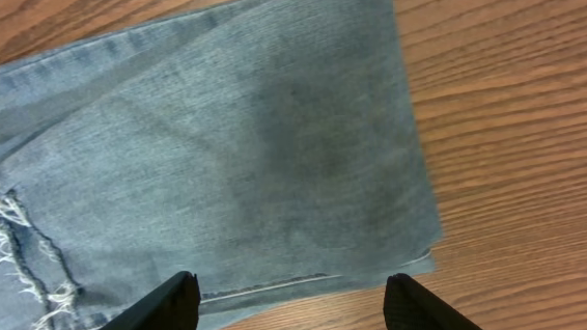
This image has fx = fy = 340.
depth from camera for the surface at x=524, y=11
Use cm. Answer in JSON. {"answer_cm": 19.6}
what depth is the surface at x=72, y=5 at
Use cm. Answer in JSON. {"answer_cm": 19.9}
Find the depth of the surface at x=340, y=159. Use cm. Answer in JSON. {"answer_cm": 22.8}
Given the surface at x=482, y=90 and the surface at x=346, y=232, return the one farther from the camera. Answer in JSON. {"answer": "surface at x=346, y=232"}
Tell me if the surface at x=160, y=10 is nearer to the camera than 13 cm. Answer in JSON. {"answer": false}
